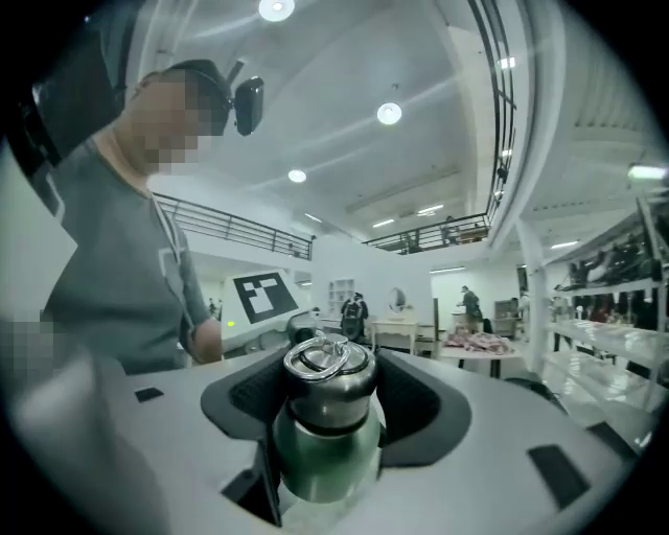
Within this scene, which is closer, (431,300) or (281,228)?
(431,300)

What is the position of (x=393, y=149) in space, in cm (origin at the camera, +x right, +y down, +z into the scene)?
(179.0, -371.3, 388.5)

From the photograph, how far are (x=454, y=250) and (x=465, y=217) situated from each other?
1.17m

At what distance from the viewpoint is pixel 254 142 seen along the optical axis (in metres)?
3.29

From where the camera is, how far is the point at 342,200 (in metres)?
6.38

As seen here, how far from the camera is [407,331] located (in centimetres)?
313.8

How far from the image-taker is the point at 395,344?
344.7cm

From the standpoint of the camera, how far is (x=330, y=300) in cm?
482.5

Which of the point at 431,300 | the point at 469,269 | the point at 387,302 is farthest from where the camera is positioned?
the point at 469,269

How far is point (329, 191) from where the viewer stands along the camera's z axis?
5.79 meters

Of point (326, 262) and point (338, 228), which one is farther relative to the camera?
point (338, 228)

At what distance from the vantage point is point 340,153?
13.301 ft

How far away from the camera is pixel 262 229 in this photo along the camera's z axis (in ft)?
16.51

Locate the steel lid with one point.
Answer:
(329, 379)

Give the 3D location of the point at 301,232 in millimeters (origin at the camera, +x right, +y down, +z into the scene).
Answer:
(-1353, -1667, 6338)

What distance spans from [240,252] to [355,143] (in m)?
4.64

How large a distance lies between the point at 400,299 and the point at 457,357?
8.829 ft

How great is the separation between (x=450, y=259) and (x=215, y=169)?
7.84m
